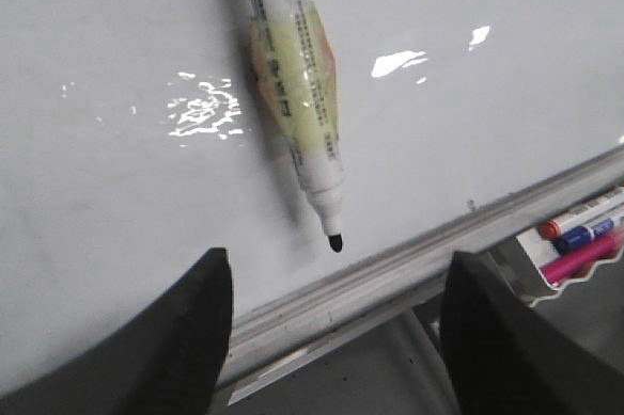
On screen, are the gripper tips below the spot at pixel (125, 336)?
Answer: No.
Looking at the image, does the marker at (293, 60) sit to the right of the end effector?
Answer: No.
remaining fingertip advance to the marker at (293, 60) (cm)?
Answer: 6.4
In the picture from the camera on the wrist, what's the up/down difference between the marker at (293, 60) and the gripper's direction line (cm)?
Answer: 3.7 up
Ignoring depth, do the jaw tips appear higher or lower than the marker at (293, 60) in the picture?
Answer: Lower.
